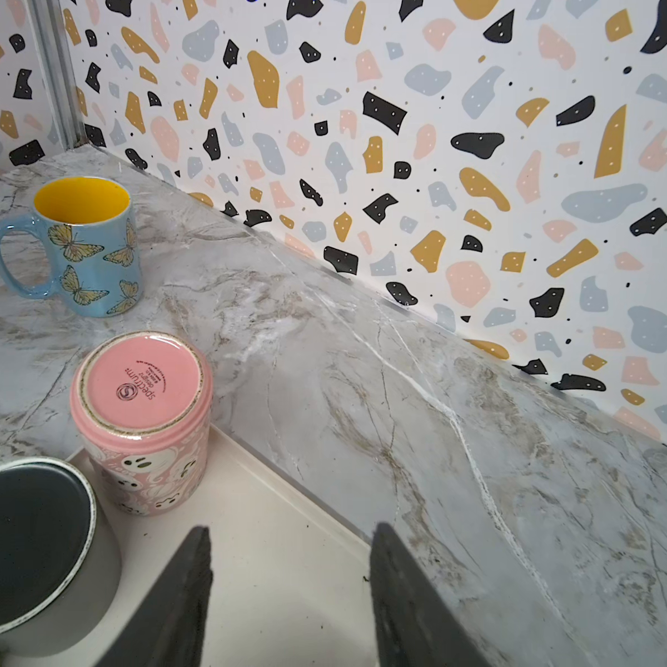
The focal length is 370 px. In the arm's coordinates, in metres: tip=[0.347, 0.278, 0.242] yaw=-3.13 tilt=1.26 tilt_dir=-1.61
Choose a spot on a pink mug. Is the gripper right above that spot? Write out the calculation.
Pink mug: pixel (142, 416)
Going straight down, the gripper lands at: (234, 662)
Error right in the image ~ -0.072 m
Error up in the image ~ 0.095 m
Image right, in the arm's axes = (cos(yaw), sin(yaw)) = (cos(-3.13), sin(-3.13)) = (-1.000, -0.012)
Image up, in the arm's axes = (-sin(yaw), cos(yaw)) = (0.012, -1.000)
Move = error right * image right + error up * image up = -0.072 * (-1.000, -0.012) + 0.095 * (0.012, -1.000) = (0.073, -0.094) m
Goal = tip + move = (0.347, 0.278) + (0.073, -0.094) = (0.420, 0.184) m
Distance to move = sqrt(0.073**2 + (-0.094)**2) = 0.119 m
Lined up (within 0.02 m)? 0.119 >= 0.02, so no
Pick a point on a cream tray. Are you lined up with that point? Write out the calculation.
Cream tray: pixel (286, 520)
Going straight down, the gripper lands at: (234, 662)
Error right in the image ~ 0.035 m
Error up in the image ~ 0.086 m
Image right, in the arm's axes = (cos(yaw), sin(yaw)) = (cos(-3.13), sin(-3.13)) = (-1.000, -0.012)
Image up, in the arm's axes = (-sin(yaw), cos(yaw)) = (0.012, -1.000)
Move = error right * image right + error up * image up = 0.035 * (-1.000, -0.012) + 0.086 * (0.012, -1.000) = (-0.034, -0.086) m
Goal = tip + move = (0.347, 0.278) + (-0.034, -0.086) = (0.313, 0.192) m
Distance to move = sqrt((-0.034)**2 + (-0.086)**2) = 0.092 m
Lined up (within 0.02 m)? 0.092 >= 0.02, so no
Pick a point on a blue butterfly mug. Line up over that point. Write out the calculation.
Blue butterfly mug: pixel (89, 254)
Going straight down, the gripper lands at: (234, 662)
Error right in the image ~ -0.167 m
Error up in the image ~ 0.266 m
Image right, in the arm's axes = (cos(yaw), sin(yaw)) = (cos(-3.13), sin(-3.13)) = (-1.000, -0.012)
Image up, in the arm's axes = (-sin(yaw), cos(yaw)) = (0.012, -1.000)
Move = error right * image right + error up * image up = -0.167 * (-1.000, -0.012) + 0.266 * (0.012, -1.000) = (0.170, -0.264) m
Goal = tip + move = (0.347, 0.278) + (0.170, -0.264) = (0.517, 0.014) m
Distance to move = sqrt(0.170**2 + (-0.264)**2) = 0.314 m
Lined up before moving (within 0.02 m)? 0.314 >= 0.02, so no
